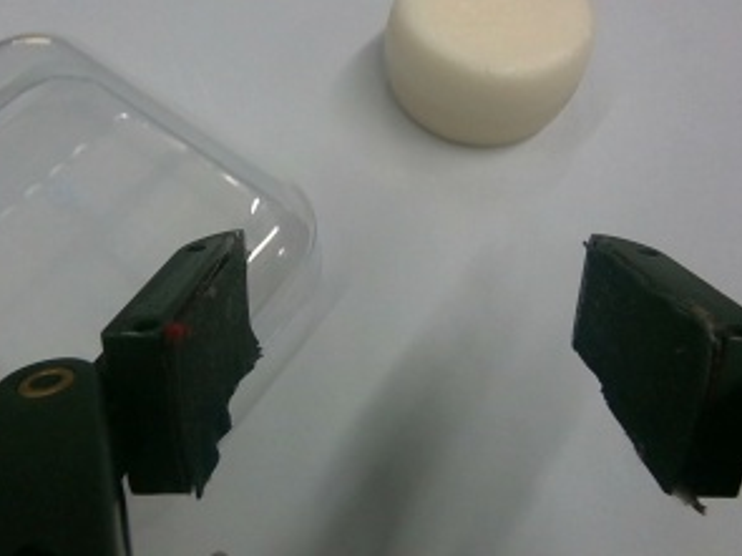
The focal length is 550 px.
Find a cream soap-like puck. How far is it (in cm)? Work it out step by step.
Position in the image: (489, 41)
Opposite edges: (383, 50), (592, 50)
Span in the image = 592 - 383 = 209 px
Actual span ≈ 6.4 cm
Depth = focal length × actual span / span in the image = 550 × 6.4 / 209 = 16.8 cm
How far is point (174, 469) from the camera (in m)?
0.071
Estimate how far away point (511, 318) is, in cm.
16.1
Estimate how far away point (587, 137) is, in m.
0.189
